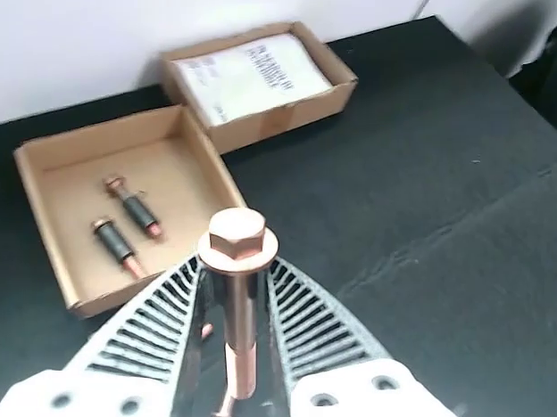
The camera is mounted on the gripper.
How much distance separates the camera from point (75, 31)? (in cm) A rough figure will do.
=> 37 centimeters
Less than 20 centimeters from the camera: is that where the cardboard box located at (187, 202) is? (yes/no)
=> No
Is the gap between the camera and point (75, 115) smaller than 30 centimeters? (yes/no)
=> No
